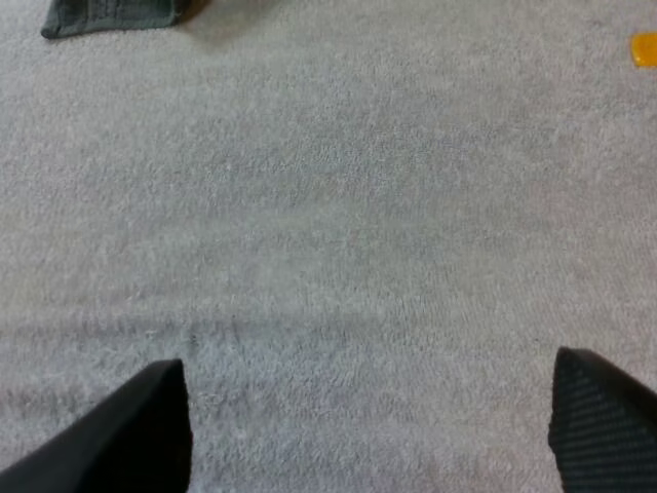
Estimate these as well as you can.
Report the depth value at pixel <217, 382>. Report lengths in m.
Depth: 0.302 m.
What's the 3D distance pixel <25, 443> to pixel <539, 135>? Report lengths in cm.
Straight line: 30.9 cm.
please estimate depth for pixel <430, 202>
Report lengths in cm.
It's about 33.6 cm away.
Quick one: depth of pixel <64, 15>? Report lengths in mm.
I'd say 493 mm.
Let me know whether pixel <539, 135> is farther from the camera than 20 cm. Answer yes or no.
yes
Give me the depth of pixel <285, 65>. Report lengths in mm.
About 422 mm.
